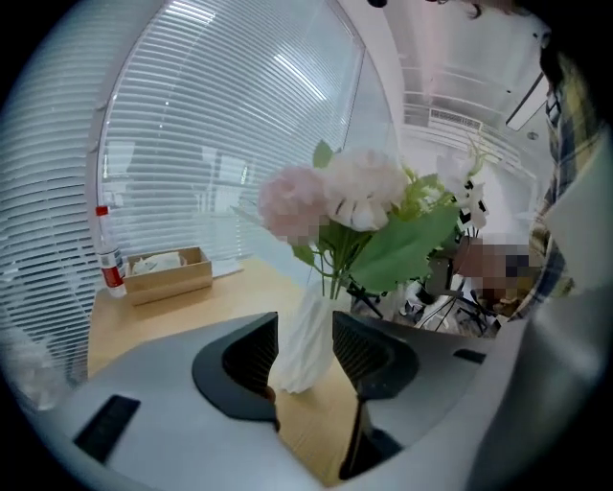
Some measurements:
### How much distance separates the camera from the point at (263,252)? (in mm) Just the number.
663

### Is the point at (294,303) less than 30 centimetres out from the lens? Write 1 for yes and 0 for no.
0

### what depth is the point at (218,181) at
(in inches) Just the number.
15.7

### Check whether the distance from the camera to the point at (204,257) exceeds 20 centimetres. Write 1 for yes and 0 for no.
1

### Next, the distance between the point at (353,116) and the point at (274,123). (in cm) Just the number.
69.7

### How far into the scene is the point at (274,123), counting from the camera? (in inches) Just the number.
17.6

